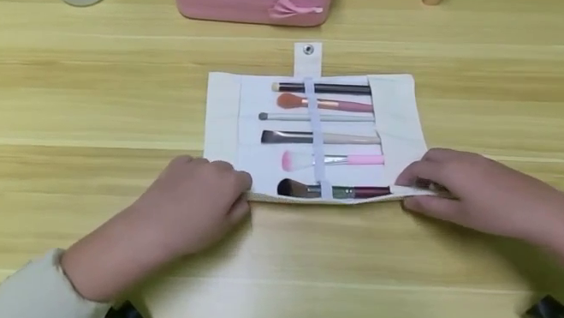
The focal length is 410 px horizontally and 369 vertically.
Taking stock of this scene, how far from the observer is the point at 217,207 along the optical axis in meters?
0.314

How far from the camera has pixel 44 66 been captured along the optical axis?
46.3 cm

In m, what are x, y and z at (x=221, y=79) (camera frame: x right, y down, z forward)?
(-0.069, -0.100, 0.458)

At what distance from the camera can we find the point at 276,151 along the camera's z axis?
0.424 m

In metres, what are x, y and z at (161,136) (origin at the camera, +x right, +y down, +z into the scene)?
(-0.130, -0.026, 0.434)

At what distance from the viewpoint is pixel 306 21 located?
19.80 inches

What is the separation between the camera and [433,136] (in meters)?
0.451

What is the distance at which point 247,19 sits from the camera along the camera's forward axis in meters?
0.502

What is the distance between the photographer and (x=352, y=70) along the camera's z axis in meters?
0.479

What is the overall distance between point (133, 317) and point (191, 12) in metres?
0.387

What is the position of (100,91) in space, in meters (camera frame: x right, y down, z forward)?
(-0.205, -0.085, 0.451)

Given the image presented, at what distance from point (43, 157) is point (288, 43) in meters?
0.311

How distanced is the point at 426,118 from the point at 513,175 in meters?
0.151

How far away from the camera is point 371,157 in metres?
0.425

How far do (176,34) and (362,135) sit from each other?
0.265 meters

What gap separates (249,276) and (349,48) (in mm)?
310

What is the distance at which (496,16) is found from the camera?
531 mm
